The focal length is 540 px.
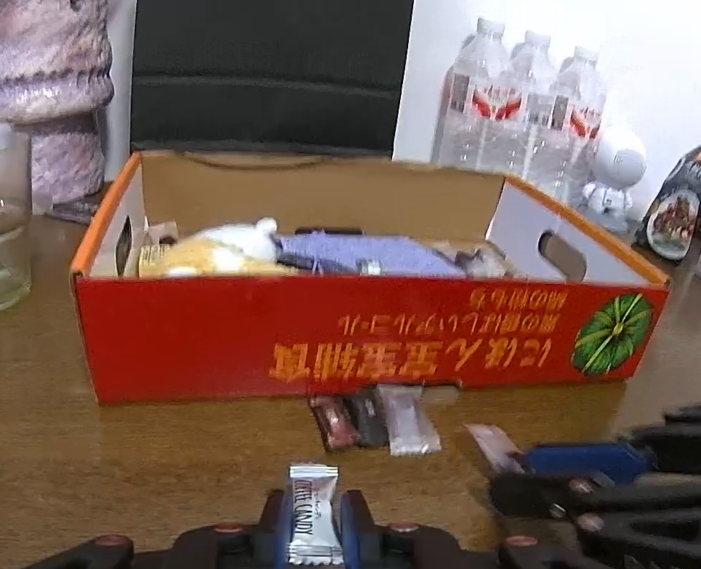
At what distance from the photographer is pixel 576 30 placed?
60.1 cm

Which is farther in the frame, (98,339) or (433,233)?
(433,233)

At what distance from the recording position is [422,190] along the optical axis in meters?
0.473

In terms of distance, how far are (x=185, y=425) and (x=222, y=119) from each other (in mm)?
337

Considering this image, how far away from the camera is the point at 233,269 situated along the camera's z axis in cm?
26.4

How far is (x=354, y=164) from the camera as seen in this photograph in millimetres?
448

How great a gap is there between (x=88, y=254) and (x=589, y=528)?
228mm

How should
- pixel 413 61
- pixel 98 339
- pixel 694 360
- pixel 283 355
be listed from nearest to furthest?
pixel 98 339 < pixel 283 355 < pixel 694 360 < pixel 413 61

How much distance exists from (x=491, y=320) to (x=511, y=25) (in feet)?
1.599

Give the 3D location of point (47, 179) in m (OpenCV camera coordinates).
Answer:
(-0.297, -0.116, 0.476)

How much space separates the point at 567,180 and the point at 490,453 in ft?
1.740

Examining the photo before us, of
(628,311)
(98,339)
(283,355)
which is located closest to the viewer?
(98,339)

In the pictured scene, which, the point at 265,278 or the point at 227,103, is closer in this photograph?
the point at 265,278

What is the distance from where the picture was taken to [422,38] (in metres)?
0.590

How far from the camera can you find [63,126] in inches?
18.35

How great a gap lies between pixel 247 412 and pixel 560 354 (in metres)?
0.177

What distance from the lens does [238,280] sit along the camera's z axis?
224 mm

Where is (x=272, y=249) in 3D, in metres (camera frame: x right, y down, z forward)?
(-0.048, -0.022, 0.335)

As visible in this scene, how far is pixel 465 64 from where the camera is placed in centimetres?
58.7

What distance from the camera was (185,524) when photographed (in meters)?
0.186

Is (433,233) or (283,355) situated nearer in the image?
(283,355)

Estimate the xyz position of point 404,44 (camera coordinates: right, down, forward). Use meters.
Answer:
(0.053, -0.231, 0.483)

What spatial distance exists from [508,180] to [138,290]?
36.8cm
